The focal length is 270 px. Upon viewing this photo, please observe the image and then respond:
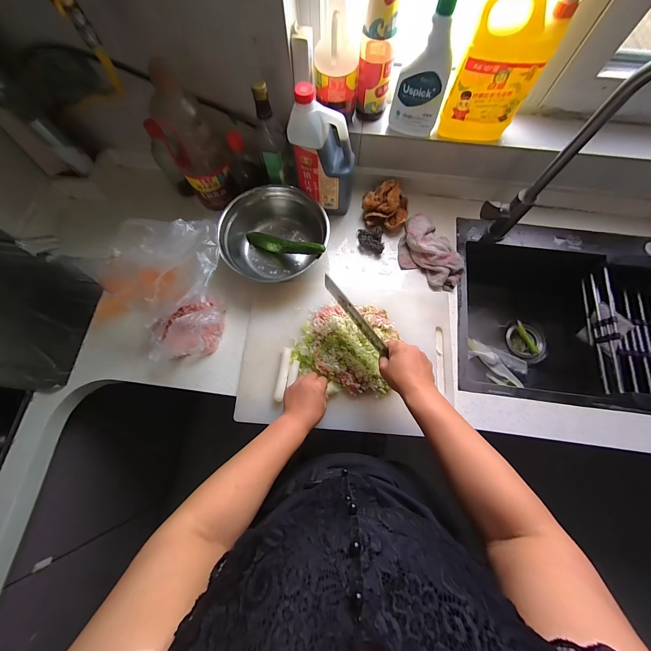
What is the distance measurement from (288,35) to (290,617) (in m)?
0.782

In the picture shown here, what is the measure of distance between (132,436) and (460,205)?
1.254 metres

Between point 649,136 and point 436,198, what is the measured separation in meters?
0.474

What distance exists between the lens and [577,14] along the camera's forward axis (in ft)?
1.589

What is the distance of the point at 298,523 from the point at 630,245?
978mm

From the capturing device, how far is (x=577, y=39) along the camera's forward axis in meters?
0.511

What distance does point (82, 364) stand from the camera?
25.14 inches

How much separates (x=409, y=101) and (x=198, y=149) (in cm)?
45.1

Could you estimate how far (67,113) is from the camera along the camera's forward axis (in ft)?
2.090

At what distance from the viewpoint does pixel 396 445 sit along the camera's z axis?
125.5 centimetres

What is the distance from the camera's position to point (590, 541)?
1.349 metres

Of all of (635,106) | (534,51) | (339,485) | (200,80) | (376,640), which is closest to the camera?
(376,640)

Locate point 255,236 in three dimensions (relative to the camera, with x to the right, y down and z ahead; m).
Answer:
(-0.173, -0.220, 0.675)

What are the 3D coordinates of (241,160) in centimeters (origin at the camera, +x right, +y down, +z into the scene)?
(-19.3, -38.0, 62.8)

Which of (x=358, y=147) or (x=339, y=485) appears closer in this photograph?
(x=339, y=485)

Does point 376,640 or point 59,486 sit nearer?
point 376,640

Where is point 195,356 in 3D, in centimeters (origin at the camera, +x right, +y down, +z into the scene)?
(-29.5, 7.1, 61.8)

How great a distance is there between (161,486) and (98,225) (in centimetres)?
99.4

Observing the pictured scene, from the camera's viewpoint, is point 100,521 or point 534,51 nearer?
point 534,51

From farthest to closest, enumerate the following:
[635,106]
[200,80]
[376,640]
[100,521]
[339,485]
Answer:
[100,521], [635,106], [200,80], [339,485], [376,640]

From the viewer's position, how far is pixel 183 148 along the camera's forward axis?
0.587 meters

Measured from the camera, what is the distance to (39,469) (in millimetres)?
605

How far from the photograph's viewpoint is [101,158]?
748 mm
